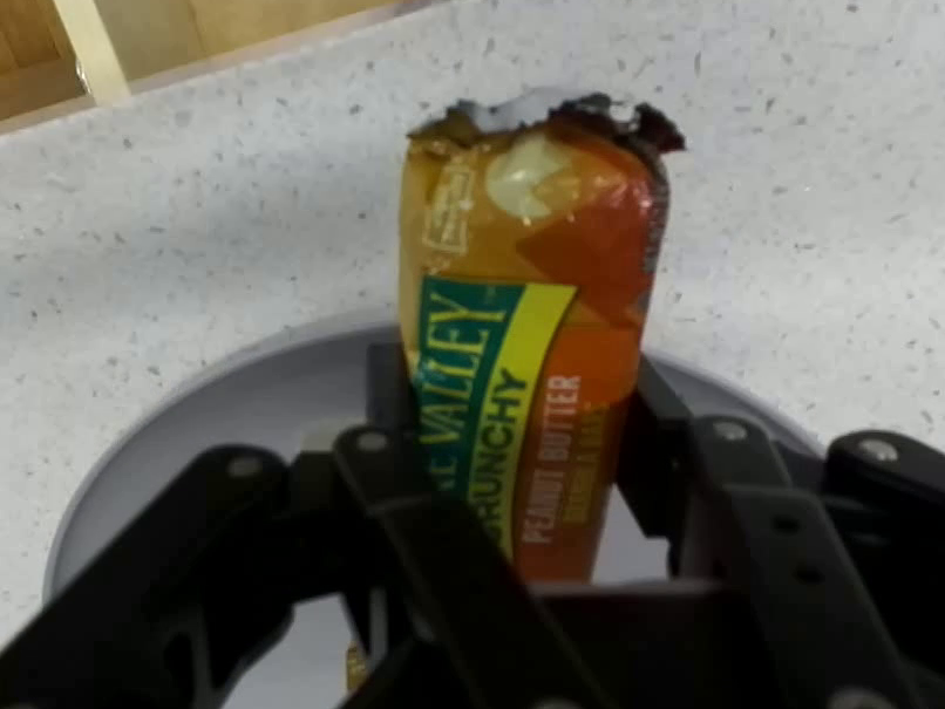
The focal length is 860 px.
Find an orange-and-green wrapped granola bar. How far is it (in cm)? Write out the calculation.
Position in the image: (531, 288)
Endpoints: (398, 304), (640, 354)
Size in the image = sqrt((640 - 398)^2 + (354 - 304)^2) = 247 px
Physical size: about 4.0 cm
Depth = focal length * physical size / size in the image = 860 * 4.0 / 247 = 13.9 cm
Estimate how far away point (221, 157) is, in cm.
21.5
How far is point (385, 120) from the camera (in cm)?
20.6
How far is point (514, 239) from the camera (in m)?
0.129
